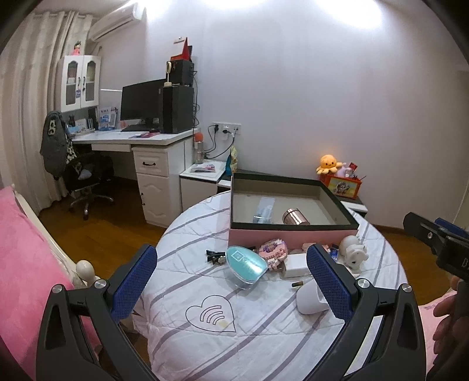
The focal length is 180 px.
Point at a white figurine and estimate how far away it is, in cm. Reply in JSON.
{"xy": [355, 253], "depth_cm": 26.5}
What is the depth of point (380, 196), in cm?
133.9
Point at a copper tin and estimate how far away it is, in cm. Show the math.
Position in the image: (295, 217)
Opposite edges: (282, 216), (305, 217)
Apparent span = √((305 − 282)² + (217 − 216)²) = 23 px
Physical span ≈ 4.9 cm
Depth = focal length × physical span ÷ apparent span = 180 × 4.9 ÷ 23 = 38.3 cm
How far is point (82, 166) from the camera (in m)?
1.25
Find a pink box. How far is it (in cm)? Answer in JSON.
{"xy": [264, 236], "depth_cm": 32.1}
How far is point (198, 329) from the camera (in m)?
0.18
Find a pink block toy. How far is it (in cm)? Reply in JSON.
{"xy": [274, 249], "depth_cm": 28.8}
